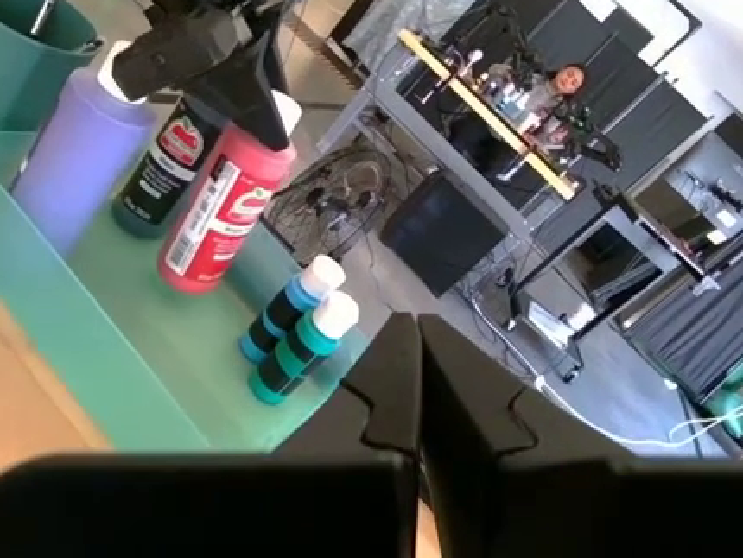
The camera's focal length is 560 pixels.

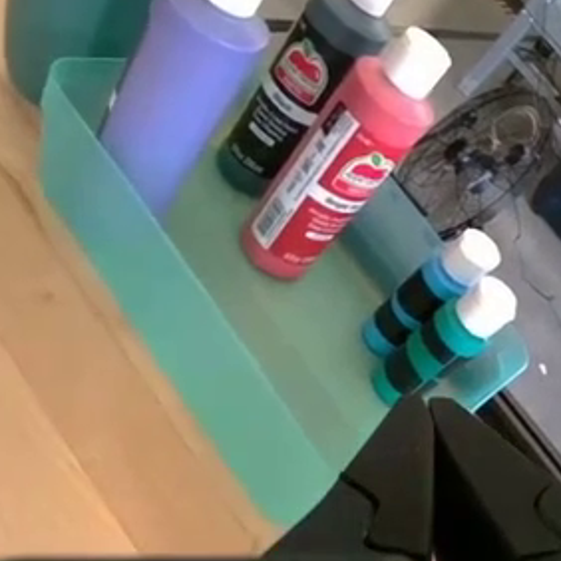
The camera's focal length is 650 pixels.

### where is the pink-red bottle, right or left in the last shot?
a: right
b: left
a

